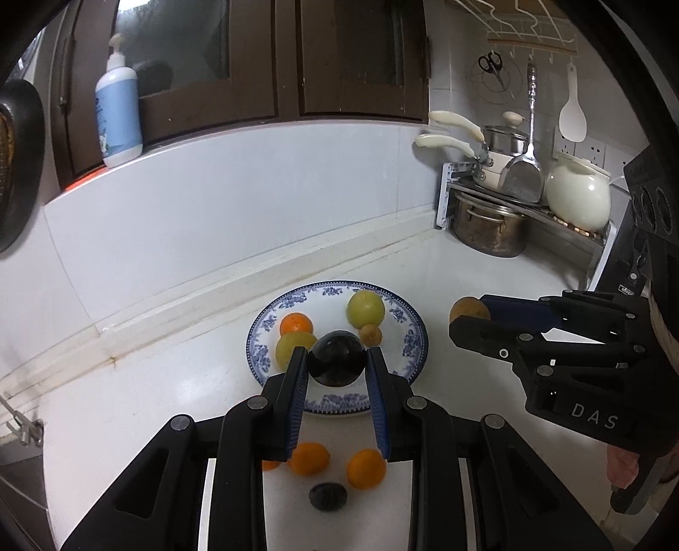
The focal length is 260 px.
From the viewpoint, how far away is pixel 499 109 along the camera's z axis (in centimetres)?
41.5

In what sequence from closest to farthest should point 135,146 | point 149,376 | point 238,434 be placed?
1. point 238,434
2. point 135,146
3. point 149,376

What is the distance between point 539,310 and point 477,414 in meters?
0.16

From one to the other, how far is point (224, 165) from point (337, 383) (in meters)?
0.30

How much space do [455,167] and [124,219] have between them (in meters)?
0.62

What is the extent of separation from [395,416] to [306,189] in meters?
0.36

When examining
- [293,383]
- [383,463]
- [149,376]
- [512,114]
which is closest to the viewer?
[293,383]

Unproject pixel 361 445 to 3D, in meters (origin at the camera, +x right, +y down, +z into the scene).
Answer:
(0.024, 0.144, 0.205)

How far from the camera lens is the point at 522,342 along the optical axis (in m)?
0.09

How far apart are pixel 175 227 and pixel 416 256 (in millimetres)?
416

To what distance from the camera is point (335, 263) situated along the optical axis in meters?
0.46

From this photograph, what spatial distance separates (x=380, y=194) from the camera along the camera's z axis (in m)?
0.46

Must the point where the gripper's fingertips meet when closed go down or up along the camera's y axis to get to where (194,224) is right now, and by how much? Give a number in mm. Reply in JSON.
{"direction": "up", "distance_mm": 117}

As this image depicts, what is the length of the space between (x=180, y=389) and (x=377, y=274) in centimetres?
34.4

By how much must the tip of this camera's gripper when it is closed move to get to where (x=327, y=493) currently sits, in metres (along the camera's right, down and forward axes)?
(-0.006, 0.120, 0.021)

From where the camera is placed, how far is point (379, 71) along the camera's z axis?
1.274 feet

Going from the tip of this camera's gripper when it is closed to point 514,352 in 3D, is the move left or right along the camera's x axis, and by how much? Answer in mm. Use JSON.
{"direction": "right", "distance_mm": 80}

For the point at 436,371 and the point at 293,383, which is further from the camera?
the point at 436,371

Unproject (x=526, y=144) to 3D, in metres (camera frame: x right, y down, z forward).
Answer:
(0.372, -0.280, 0.347)

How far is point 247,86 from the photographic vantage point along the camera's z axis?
0.946 feet

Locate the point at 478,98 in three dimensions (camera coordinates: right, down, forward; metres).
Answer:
(0.357, -0.474, 0.446)

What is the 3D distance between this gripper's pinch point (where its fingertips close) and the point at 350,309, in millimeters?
189

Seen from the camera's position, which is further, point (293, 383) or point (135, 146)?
point (135, 146)

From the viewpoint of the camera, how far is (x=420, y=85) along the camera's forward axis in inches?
17.83

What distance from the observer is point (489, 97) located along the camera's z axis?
16.30 inches

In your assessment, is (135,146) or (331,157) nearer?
(135,146)

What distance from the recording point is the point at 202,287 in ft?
1.12
